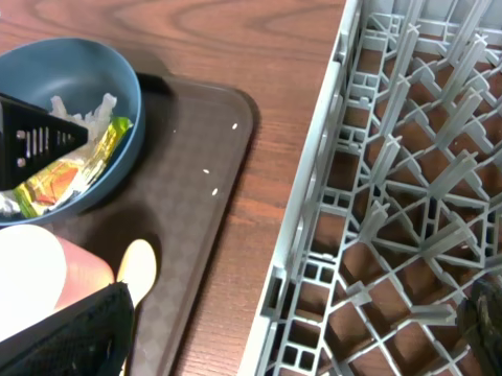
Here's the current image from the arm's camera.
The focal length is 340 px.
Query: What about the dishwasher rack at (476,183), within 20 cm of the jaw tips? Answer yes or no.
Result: No
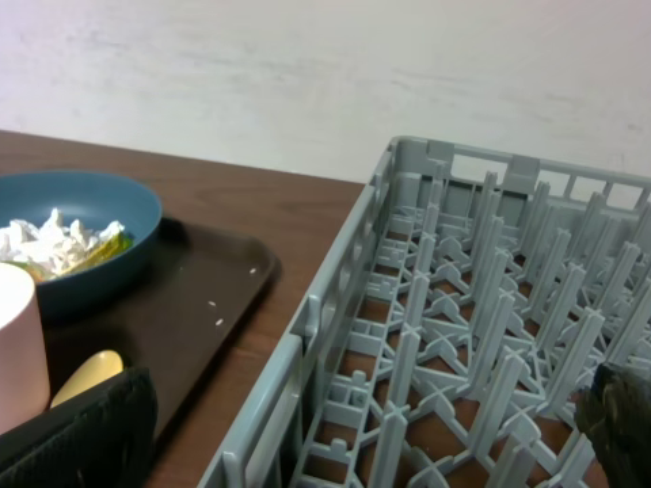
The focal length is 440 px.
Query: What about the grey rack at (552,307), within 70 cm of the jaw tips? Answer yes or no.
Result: Yes
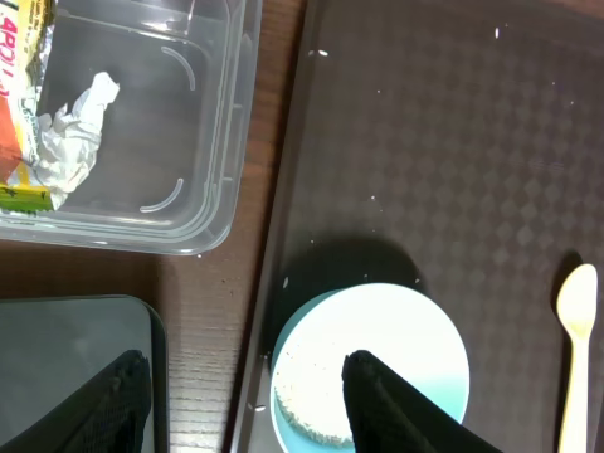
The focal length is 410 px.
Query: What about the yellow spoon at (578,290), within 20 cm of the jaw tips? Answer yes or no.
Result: No
